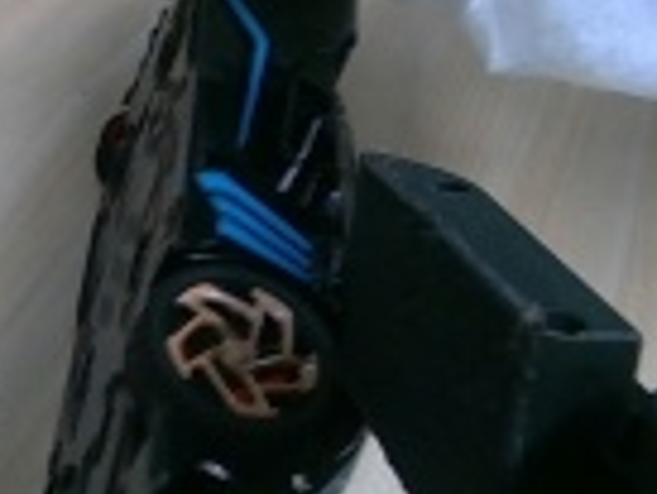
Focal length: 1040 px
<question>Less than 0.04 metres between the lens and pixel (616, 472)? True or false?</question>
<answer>false</answer>
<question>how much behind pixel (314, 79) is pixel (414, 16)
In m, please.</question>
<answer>approximately 0.159 metres</answer>
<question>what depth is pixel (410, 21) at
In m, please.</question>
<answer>approximately 0.295 metres</answer>
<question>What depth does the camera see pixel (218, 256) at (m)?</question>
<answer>approximately 0.096 metres</answer>
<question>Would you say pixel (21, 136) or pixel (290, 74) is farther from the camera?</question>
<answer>pixel (21, 136)</answer>
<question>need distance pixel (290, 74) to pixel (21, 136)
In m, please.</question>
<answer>approximately 0.089 metres</answer>
